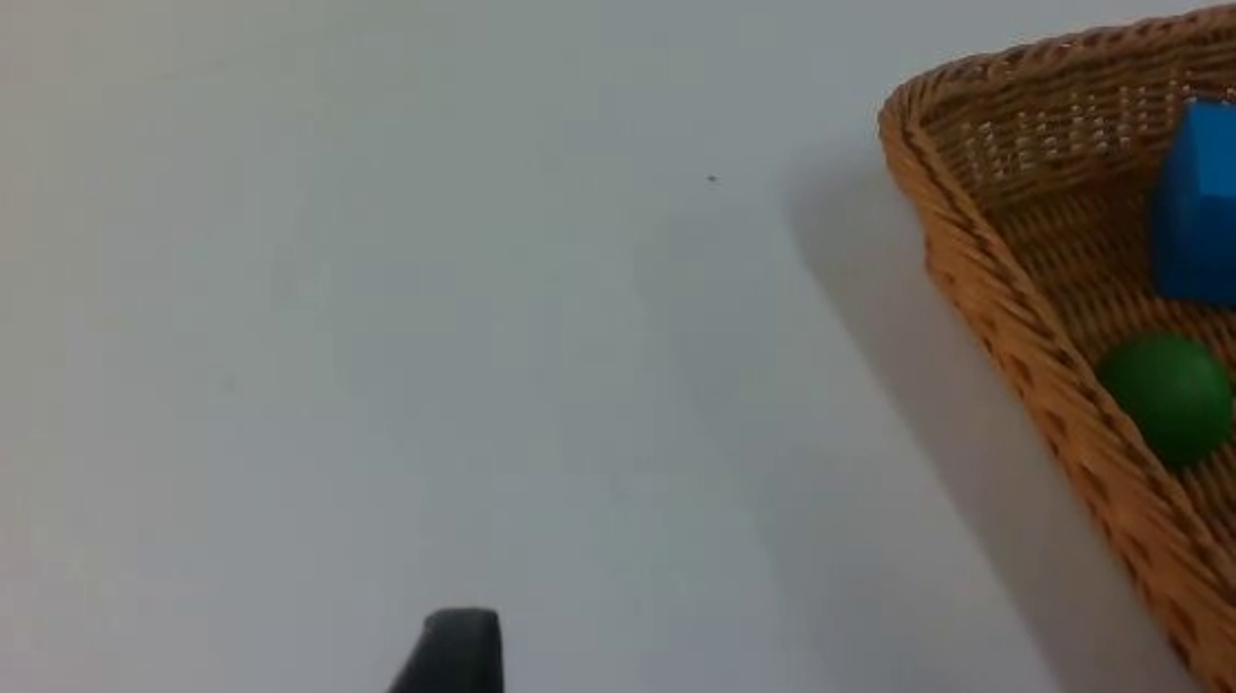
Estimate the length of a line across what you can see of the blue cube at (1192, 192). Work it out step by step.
Real size ~ 7.0 cm
Opposite edges: (1192, 102), (1192, 300)
Size in the image = 300 - 102 = 198 px
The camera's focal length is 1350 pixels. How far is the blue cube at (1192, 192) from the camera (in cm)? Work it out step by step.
Distance = focal length * real size / size in the image = 1350 * 7.0 / 198 = 47.7 cm
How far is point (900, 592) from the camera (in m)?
0.437
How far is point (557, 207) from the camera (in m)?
0.559
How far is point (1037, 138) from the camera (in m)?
0.519
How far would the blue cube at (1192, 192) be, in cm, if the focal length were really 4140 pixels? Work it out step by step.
Distance = focal length * real size / size in the image = 4140 * 7.0 / 198 = 146.4 cm
